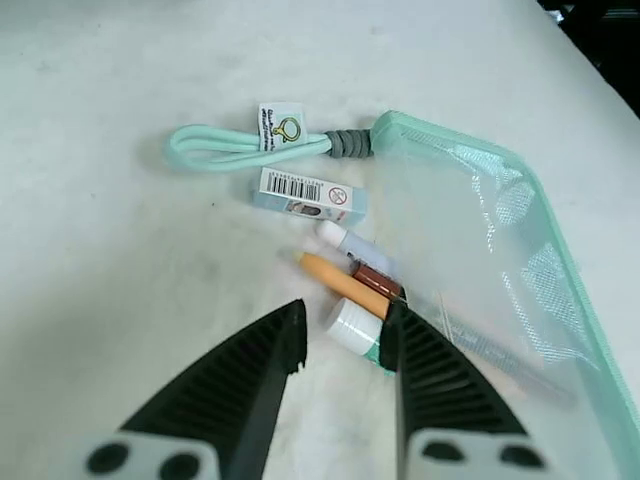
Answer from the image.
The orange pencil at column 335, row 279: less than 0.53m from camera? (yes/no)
yes
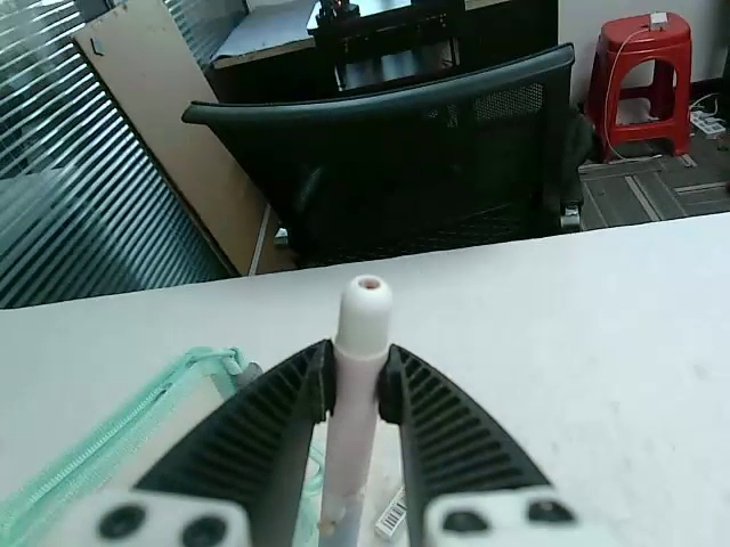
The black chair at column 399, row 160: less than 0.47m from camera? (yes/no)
no
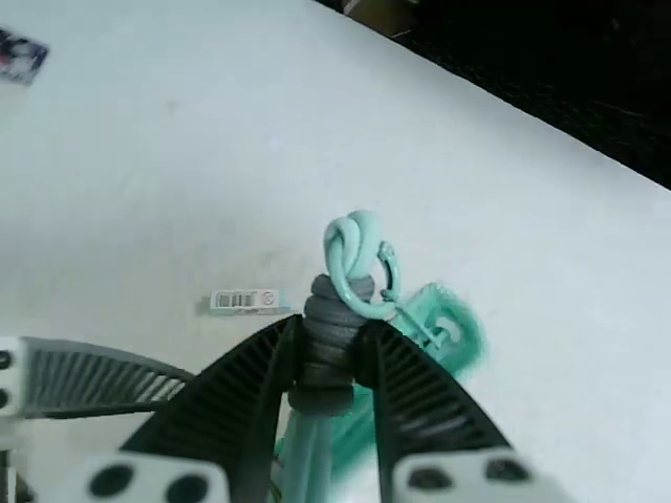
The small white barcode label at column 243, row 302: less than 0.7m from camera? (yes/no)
yes
